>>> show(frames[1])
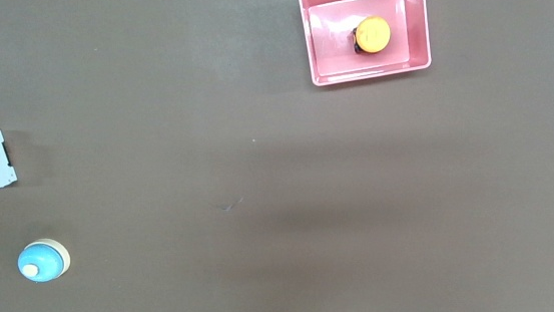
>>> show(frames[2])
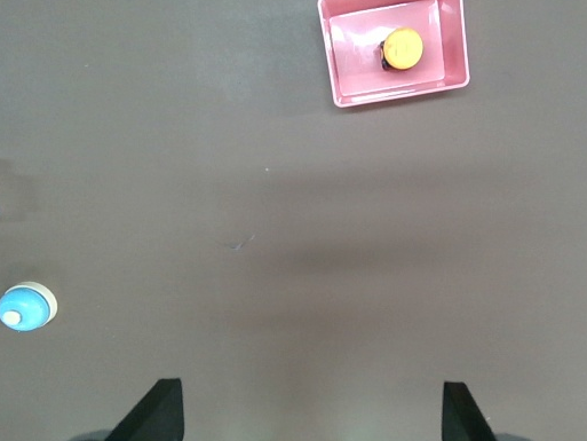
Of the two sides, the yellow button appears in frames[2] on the right.
